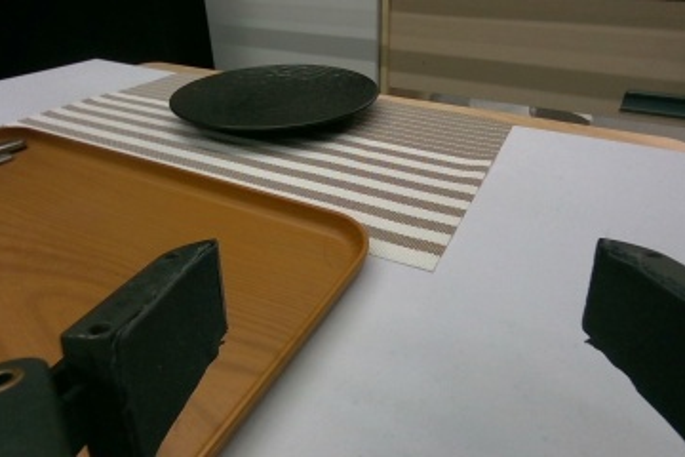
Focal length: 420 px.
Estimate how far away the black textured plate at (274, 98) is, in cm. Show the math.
Physical size: about 20.1 cm
Edge pixels: (172, 107), (376, 88)
Size in pixels = sqrt((376 - 172)^2 + (107 - 88)^2) = 205 px
Distance = focal length * physical size / size in pixels = 420 * 20.1 / 205 = 41.2 cm
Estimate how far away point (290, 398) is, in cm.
16.4
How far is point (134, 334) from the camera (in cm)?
6.1
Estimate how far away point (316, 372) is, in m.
0.174
